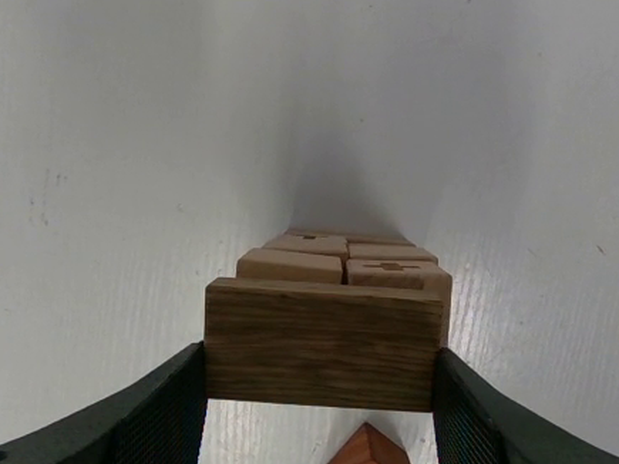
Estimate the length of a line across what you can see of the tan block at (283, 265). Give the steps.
Physical span ~ 2.9 cm
Opposite edges: (238, 262), (342, 269)
Apparent span = sqrt((342 - 238)**2 + (269 - 262)**2) = 104 px
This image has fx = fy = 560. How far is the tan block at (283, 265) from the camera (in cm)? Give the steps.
Distance from the camera = focal length * physical span / apparent span = 560 * 2.9 / 104 = 15.6 cm
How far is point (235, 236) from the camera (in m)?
0.272
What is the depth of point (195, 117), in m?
0.261
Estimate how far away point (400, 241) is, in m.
0.268
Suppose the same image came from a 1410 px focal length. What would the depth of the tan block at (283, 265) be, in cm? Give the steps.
Distance from the camera = focal length * physical span / apparent span = 1410 * 2.9 / 104 = 39.3 cm
